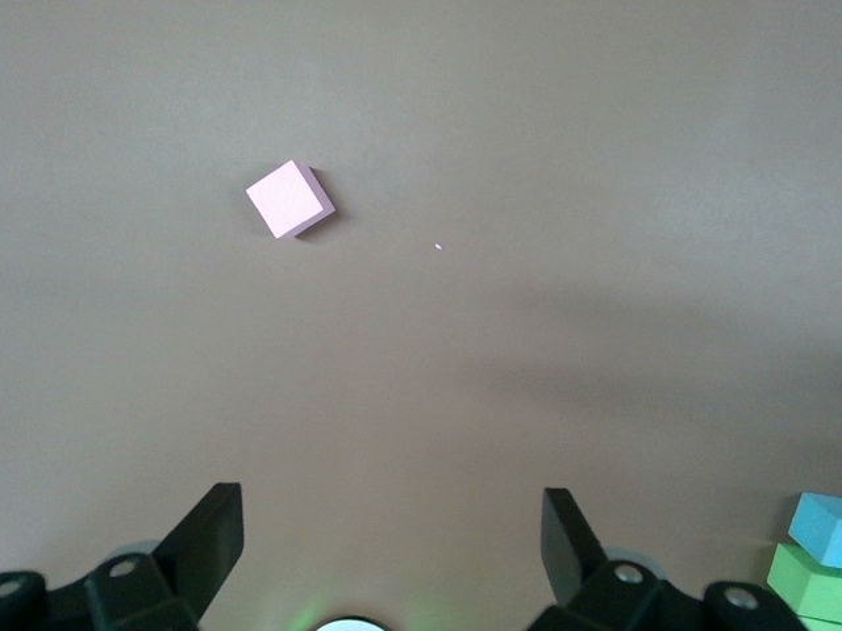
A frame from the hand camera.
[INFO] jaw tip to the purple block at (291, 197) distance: 17.1 inches
